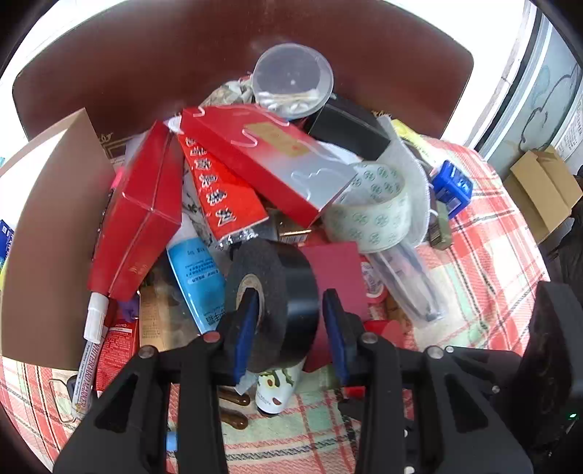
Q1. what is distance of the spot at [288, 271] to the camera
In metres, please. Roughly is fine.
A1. From the lens, the spot at [288, 271] is about 0.10 m away.

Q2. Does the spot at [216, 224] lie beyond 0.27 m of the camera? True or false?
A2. false

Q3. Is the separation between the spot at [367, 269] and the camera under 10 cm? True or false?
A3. false

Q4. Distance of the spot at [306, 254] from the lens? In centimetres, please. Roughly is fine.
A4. The spot at [306, 254] is at a depth of 14 cm.

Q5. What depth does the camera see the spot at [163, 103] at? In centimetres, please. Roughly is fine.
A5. In this image, the depth of the spot at [163, 103] is roughly 23 cm.

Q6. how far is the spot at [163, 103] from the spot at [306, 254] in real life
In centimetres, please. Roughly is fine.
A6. Between the spot at [306, 254] and the spot at [163, 103], the distance is 29 cm.

